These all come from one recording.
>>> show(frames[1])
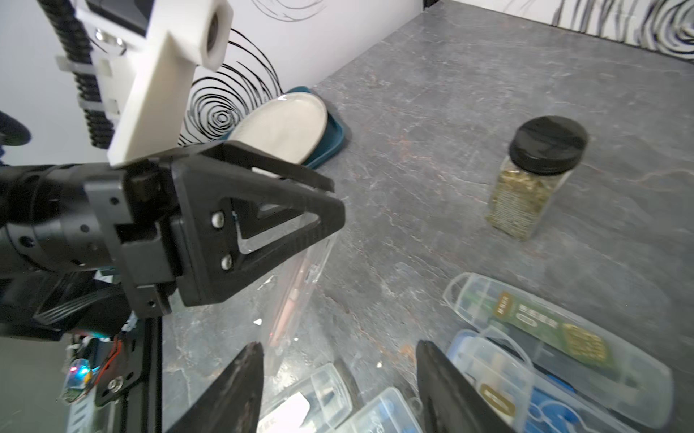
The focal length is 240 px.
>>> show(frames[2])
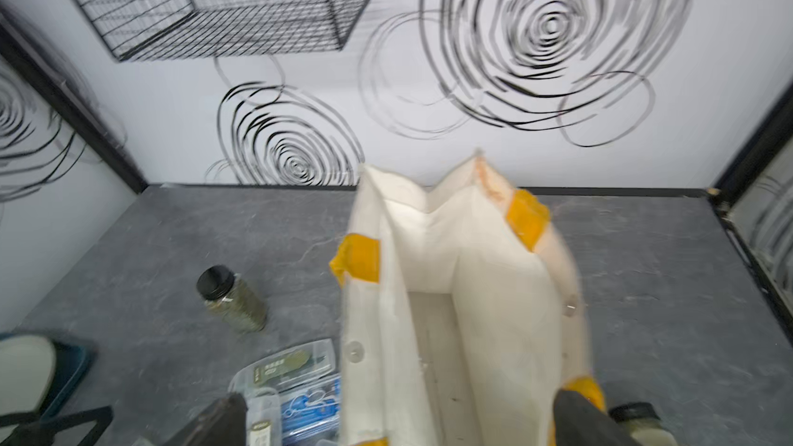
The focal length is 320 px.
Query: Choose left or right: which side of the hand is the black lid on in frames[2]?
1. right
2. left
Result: 2.
